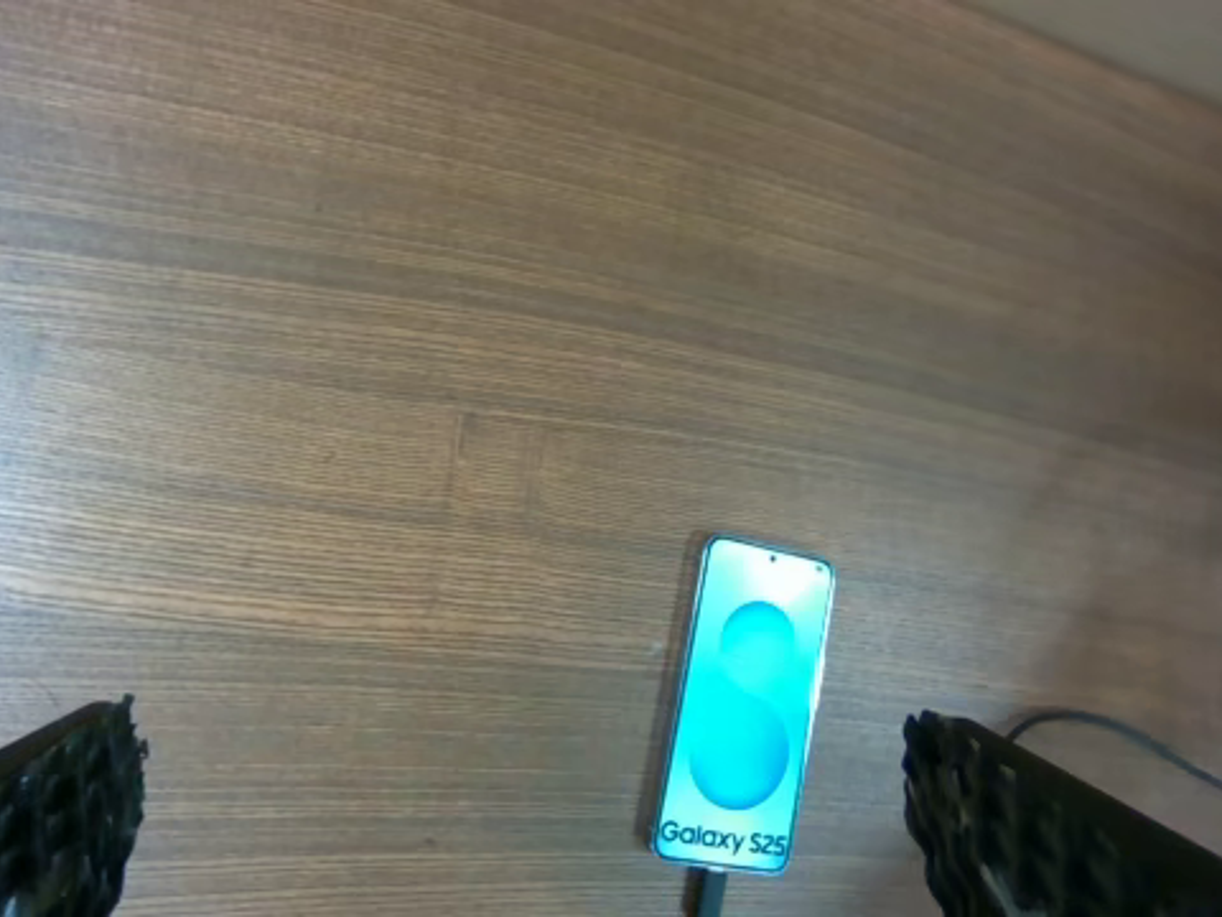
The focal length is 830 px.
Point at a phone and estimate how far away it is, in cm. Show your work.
Pixel: (762, 597)
Opposite edges: (717, 866), (774, 548)
Apparent span = sqrt((774 - 717)**2 + (866 - 548)**2) = 323 px
Physical span ~ 14.7 cm
Distance from the camera = focal length * physical span / apparent span = 830 * 14.7 / 323 = 37.8 cm
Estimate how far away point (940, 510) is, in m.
0.436
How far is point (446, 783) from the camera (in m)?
0.345
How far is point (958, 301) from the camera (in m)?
0.453
